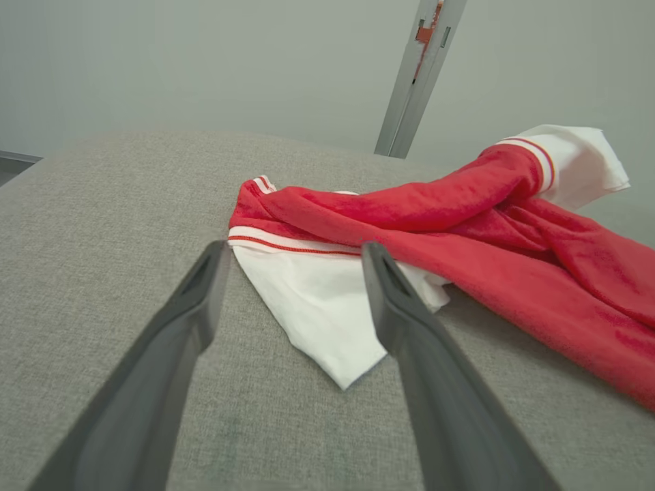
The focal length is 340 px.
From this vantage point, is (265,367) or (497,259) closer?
(265,367)

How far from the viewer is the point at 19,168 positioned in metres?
0.750

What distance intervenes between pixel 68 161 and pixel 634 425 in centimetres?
47.2

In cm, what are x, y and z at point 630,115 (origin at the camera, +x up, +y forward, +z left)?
(25.4, 69.2, -58.9)

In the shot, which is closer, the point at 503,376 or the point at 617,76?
the point at 503,376

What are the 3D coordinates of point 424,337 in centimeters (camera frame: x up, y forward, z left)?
(-2.0, 7.7, -2.1)

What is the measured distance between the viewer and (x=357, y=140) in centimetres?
72.6

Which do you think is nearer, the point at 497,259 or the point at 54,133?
the point at 497,259

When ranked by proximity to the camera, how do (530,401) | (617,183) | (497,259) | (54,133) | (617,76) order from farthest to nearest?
(54,133) → (617,76) → (617,183) → (497,259) → (530,401)

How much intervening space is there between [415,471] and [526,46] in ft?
2.362

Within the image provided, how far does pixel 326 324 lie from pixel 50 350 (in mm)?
147

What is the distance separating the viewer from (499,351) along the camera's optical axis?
0.215 m

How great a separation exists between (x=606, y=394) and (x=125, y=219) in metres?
0.332

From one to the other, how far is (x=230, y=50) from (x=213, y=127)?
161 millimetres

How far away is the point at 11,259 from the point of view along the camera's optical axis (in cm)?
19.1

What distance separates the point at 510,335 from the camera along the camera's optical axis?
22.6 cm

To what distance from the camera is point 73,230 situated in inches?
8.60

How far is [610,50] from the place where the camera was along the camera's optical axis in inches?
24.40

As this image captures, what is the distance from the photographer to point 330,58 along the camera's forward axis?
0.625 metres

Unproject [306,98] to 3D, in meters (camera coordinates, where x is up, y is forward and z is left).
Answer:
(0.301, 0.670, 0.044)

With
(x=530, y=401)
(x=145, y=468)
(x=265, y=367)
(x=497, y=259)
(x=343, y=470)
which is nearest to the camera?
(x=145, y=468)

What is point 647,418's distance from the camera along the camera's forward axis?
0.669ft
